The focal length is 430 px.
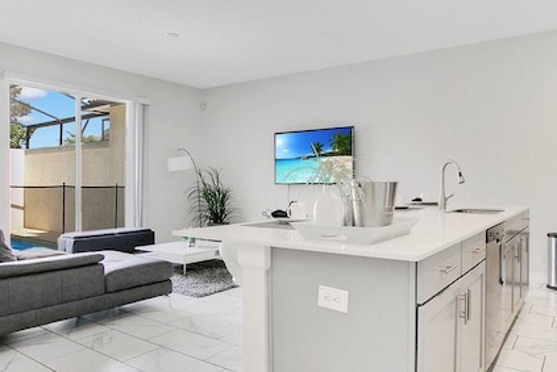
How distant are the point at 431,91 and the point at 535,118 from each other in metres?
1.21

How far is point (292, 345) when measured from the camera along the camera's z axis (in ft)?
5.67

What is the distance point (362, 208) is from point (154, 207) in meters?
5.57

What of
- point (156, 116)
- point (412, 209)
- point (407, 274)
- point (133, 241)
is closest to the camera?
point (407, 274)

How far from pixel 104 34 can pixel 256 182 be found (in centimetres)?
295

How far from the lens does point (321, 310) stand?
1635 mm

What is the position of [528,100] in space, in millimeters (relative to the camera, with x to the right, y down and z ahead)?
(2686, -920, 4296)

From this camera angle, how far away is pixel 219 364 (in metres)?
2.72

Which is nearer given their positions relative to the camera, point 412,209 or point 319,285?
point 319,285

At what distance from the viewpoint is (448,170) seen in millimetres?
4920

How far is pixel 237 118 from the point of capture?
7014 millimetres

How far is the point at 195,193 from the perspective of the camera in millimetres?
7336

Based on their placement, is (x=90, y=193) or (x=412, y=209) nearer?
(x=412, y=209)

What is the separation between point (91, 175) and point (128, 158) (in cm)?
56

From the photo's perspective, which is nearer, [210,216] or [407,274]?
[407,274]

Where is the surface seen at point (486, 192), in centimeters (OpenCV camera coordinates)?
(235, 8, 456)

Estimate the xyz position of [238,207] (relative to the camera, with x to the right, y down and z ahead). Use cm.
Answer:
(-62, 35, 703)

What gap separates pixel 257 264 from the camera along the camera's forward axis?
182 cm

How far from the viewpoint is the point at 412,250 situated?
1.37m

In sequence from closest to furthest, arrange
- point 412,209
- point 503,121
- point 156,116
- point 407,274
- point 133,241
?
point 407,274 < point 412,209 < point 503,121 < point 133,241 < point 156,116

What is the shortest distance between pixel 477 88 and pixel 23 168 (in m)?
5.48

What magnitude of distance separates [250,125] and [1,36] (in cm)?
321

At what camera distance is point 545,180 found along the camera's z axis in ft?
13.8
